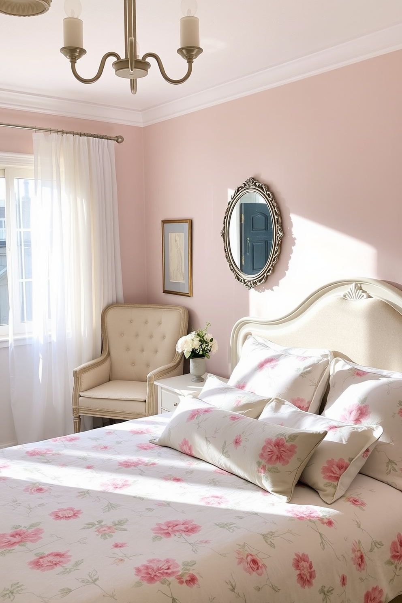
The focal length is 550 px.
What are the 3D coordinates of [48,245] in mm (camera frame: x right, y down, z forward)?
(-1135, -418, 4070)

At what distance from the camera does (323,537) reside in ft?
6.14

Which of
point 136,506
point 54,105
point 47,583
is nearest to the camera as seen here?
point 47,583

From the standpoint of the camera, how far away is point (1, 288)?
4.06m

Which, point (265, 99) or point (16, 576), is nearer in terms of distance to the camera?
point (16, 576)

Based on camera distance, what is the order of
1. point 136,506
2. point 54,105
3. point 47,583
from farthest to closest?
point 54,105 → point 136,506 → point 47,583

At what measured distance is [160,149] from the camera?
443 centimetres

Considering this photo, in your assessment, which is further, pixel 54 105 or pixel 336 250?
pixel 54 105

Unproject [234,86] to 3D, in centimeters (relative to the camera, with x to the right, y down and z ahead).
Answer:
(22, -142, 361)

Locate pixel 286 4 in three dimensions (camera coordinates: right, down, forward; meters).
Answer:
(0.38, -1.33, 2.44)

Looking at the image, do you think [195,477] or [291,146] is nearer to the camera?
[195,477]

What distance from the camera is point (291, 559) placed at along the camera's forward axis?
1.77m

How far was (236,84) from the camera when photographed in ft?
11.8

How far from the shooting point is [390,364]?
8.90 ft

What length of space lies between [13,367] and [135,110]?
225cm

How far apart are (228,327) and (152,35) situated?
193cm

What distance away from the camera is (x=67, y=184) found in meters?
4.12

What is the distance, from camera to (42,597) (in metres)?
1.53

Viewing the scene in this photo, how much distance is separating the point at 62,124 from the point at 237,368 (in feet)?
7.85

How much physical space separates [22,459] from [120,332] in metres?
1.86

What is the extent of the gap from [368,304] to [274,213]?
35.2 inches

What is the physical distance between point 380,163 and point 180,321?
1.96 m

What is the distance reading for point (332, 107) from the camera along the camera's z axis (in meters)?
3.01
